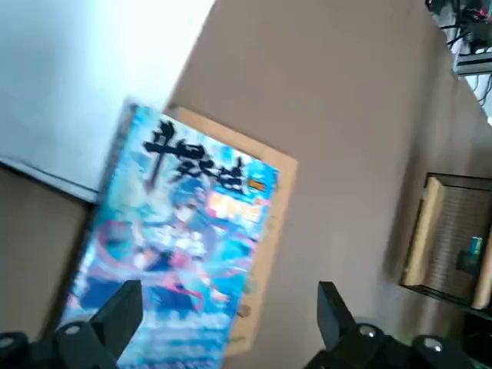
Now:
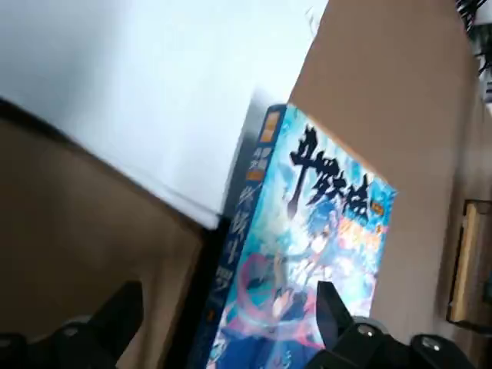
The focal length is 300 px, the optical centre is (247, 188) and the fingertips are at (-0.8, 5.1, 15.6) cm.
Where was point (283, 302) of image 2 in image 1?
[146, 257]
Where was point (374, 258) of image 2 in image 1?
[255, 226]
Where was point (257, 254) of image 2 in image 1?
[112, 220]
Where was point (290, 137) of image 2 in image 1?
[141, 130]
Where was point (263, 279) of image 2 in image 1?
[122, 240]
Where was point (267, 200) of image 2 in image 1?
[121, 180]
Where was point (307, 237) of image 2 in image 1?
[170, 208]
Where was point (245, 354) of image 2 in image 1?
[108, 294]
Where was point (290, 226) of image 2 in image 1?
[149, 199]
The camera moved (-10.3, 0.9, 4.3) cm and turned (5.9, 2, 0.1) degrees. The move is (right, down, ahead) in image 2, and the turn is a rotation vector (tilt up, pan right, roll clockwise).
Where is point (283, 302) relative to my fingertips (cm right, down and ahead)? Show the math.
In image 1: (146, 257)
Lens distortion: small
Corrected for the turn = (146, 257) rotated by (-5.9, -2, -0.1) degrees = (131, 292)
Parallax in x = 131 - 283 = -152 px
Pixels from centre = 131 - 247 = -116 px
Depth = (focal length * move right - pixels from centre * move ahead) / parallax = (300 * (-10.3) - (-116) * 4.3) / (-152) = (-3090 - (-498.8)) / (-152) = -2591.2 / (-152) = 17.0 cm
Right of the camera = (x - centre x) * depth / focal length = (283 - 247) * 17.0 / 300 = 2.0 cm
Down from the camera = (y - centre y) * depth / focal length = (302 - 188) * 17.0 / 300 = 6.5 cm
Offset = (right, down, depth) - fingertips = (2.0, 6.5, 17.0) - (-0.8, 5.1, 15.6) = (2.8, 1.4, 1.4) cm
Would closing now pinch that exact spot? maybe
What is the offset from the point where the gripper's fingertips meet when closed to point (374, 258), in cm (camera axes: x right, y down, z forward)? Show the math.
In image 1: (255, 226)
Lens distortion: small
Corrected for the turn = (255, 226) rotated by (-5.9, -2, -0.1) degrees = (245, 258)
Parallax in x = 245 - 374 = -129 px
Pixels from centre = 245 - 247 = -2 px
Depth = (focal length * move right - pixels from centre * move ahead) / parallax = (300 * (-10.3) - (-2) * 4.3) / (-129) = (-3090 - (-8.6)) / (-129) = -3081.4 / (-129) = 23.9 cm
Right of the camera ≈ 10.3 cm
Down from the camera ≈ 5.6 cm
Offset = (right, down, depth) - fingertips = (10.3, 5.6, 23.9) - (-0.8, 5.1, 15.6) = (11.1, 0.5, 8.3) cm
Would closing now pinch that exact spot? no
